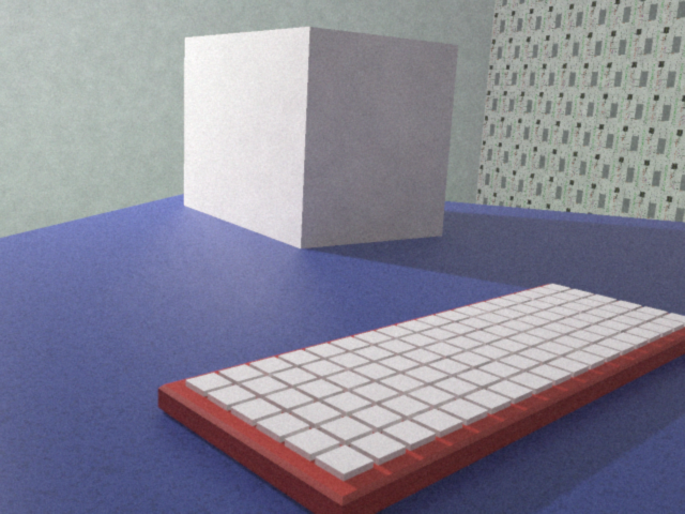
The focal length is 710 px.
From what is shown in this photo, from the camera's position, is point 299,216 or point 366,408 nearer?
point 366,408

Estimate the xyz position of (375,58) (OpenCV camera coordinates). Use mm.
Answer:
(34, -207, 739)

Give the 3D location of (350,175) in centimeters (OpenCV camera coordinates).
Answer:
(0.9, -8.7, 75.2)

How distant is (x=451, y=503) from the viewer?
0.280 metres

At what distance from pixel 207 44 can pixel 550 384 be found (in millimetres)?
663

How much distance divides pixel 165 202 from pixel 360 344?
2.108ft

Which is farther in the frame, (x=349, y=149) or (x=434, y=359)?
(x=349, y=149)

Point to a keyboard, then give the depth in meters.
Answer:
(421, 393), 0.342 meters

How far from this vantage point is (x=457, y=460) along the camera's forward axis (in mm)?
300

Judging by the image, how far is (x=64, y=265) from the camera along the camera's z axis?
61.6 centimetres

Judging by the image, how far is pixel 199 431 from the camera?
31.9 cm

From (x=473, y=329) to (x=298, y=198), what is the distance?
33.0 cm

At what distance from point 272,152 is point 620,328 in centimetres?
42.7

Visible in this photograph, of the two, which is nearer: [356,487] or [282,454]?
[356,487]

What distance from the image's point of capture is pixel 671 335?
0.464 meters

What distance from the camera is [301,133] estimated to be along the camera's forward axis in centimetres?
71.5

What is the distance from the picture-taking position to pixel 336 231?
29.81 inches

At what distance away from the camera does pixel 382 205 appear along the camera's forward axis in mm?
786
